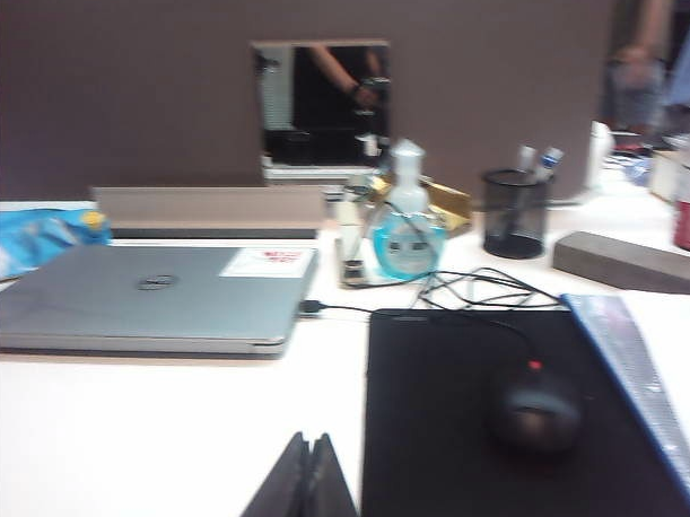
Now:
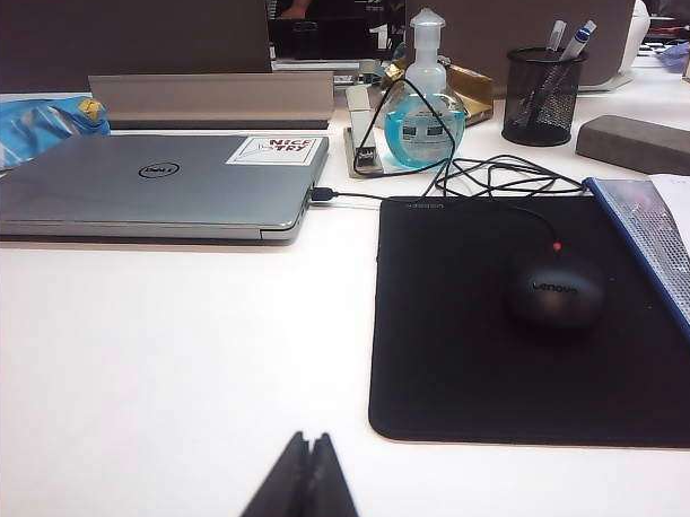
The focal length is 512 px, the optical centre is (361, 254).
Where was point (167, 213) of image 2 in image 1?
[164, 328]
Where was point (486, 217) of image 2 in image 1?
[468, 332]
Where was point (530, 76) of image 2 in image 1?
[504, 194]
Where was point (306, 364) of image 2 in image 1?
hidden
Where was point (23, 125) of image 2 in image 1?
[26, 236]
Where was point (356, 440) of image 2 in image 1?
out of view
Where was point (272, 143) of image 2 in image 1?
[265, 255]
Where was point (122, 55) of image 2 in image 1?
[126, 168]
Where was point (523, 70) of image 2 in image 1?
[497, 189]
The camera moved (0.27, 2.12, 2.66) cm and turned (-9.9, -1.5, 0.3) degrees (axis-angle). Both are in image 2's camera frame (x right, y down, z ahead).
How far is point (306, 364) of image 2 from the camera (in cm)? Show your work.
Same point in image 1: hidden, so can't triangulate
Depth ~ 31.5 cm
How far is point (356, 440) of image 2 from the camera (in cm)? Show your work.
Same point in image 1: out of view, so can't triangulate
Depth ~ 26.6 cm
